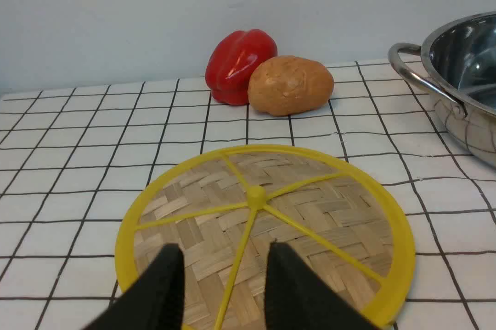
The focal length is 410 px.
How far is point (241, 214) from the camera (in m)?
0.299
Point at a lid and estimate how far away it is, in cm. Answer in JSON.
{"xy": [310, 206], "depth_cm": 30.3}
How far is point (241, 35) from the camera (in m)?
0.480
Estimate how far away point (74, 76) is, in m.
0.566
